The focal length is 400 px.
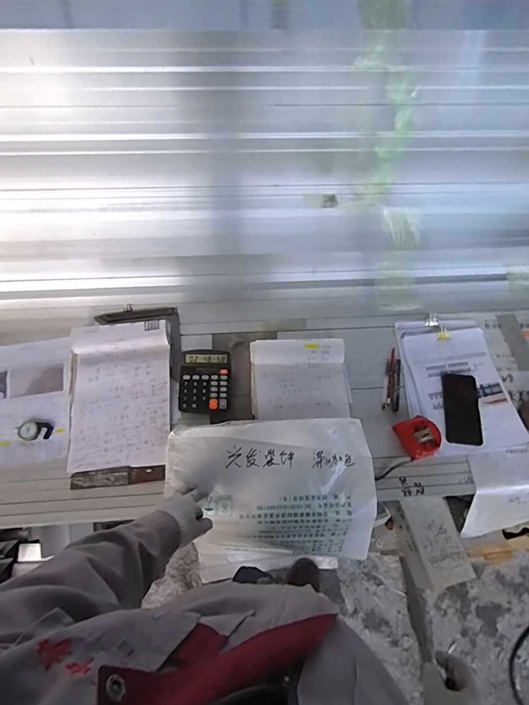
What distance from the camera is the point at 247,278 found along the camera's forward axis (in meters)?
1.070

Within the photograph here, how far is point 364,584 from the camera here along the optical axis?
1.284 metres

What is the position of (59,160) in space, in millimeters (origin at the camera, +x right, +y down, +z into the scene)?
(-613, -576, 1187)

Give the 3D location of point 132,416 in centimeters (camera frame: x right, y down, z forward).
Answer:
(-29.1, 14.2, 87.4)

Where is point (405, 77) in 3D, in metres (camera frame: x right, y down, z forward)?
(0.340, -0.665, 0.958)

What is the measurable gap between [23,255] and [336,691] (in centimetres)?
106.7

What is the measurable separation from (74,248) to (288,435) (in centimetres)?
70.4

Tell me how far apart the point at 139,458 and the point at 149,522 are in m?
0.241

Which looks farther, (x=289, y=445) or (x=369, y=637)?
(x=369, y=637)

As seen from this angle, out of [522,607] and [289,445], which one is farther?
[522,607]

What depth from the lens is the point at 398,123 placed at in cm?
106.0

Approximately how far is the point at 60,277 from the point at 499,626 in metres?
1.676

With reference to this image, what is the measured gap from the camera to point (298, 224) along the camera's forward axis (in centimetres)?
111.1

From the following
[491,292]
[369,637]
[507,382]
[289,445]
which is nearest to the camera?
[289,445]

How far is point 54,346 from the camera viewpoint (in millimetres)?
943

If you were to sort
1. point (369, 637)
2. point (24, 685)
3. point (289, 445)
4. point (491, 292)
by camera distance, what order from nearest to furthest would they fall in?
1. point (24, 685)
2. point (289, 445)
3. point (491, 292)
4. point (369, 637)

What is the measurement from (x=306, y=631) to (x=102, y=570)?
0.285 metres

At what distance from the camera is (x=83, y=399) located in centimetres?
88.3

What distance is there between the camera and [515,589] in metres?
1.297

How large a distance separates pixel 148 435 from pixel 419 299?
754 mm

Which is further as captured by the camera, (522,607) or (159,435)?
(522,607)

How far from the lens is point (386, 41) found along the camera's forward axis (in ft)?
2.941

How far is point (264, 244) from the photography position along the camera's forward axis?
1.092m
